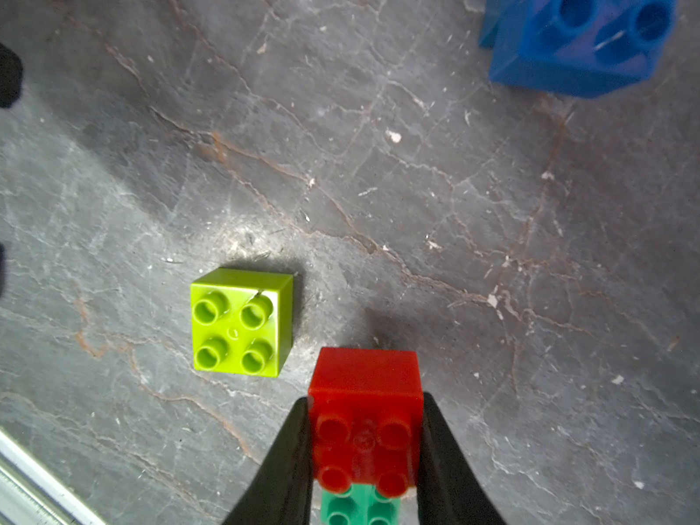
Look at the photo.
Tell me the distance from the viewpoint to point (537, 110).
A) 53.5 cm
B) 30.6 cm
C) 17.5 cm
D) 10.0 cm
D
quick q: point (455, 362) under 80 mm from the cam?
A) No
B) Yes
A
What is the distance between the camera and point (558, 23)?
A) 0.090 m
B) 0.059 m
B
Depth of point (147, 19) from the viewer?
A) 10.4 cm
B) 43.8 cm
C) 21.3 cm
A
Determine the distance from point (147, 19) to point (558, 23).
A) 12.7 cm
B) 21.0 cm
A
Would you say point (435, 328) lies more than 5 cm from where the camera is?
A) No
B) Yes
B
